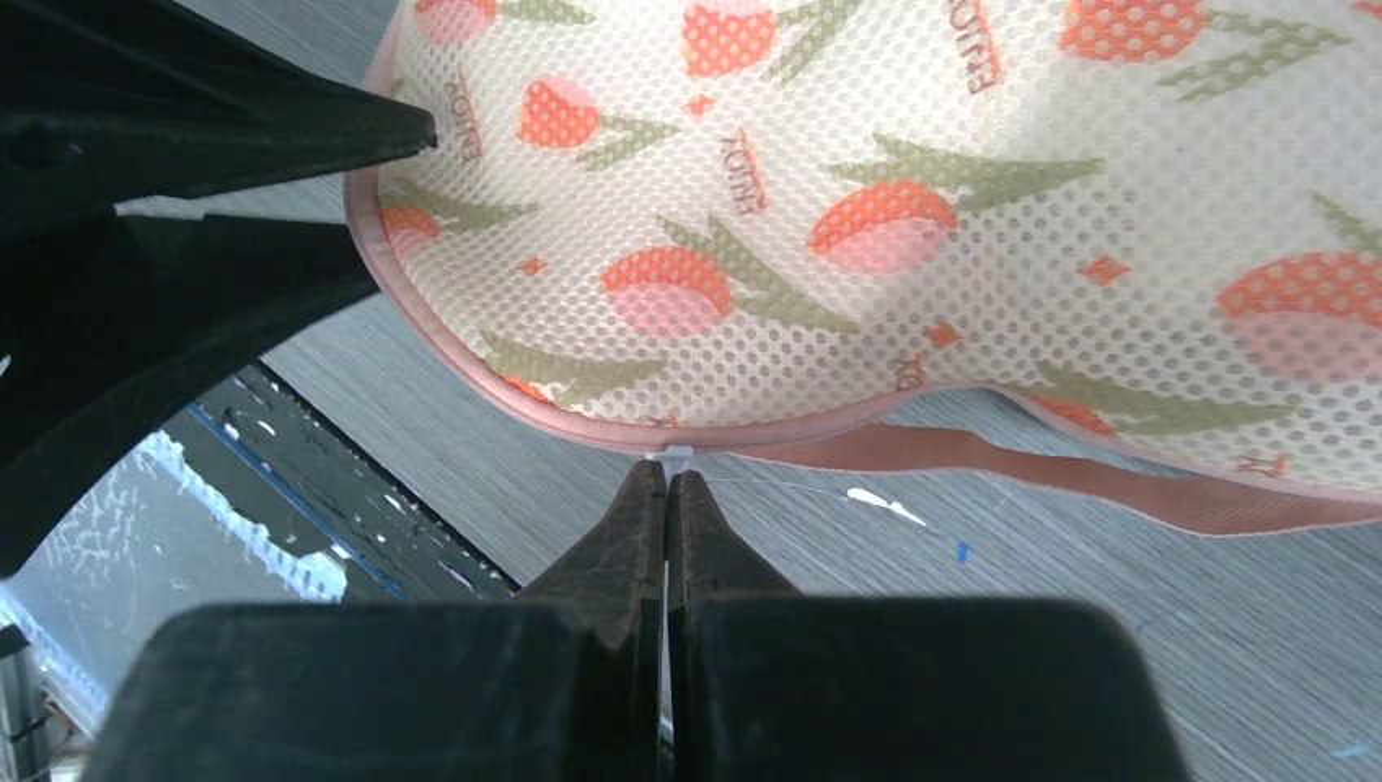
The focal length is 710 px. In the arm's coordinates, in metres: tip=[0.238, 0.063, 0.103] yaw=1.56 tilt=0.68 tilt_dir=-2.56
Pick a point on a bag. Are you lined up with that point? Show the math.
Bag: pixel (765, 215)
Going straight down, the gripper lands at: (794, 366)
Gap right in the image ≈ 0.008 m (measured parallel to the ground, though from here the point appears left of the landing spot)
Gap up in the image ≈ 0.053 m
Image right, in the arm's axes = (cos(yaw), sin(yaw)) = (cos(1.56), sin(1.56)) = (0.011, 1.000)
Image up, in the arm's axes = (-sin(yaw), cos(yaw)) = (-1.000, 0.011)
Move = gap right × image right + gap up × image up = 0.008 × (0.011, 1.000) + 0.053 × (-1.000, 0.011) = (-0.053, 0.009) m
Target = tip + move = (0.238, 0.063) + (-0.053, 0.009) = (0.185, 0.072) m
Length of the move = √((-0.053)² + 0.009²) = 0.054 m
Lined up (within 0.02 m)? 0.054 ≥ 0.02, so no
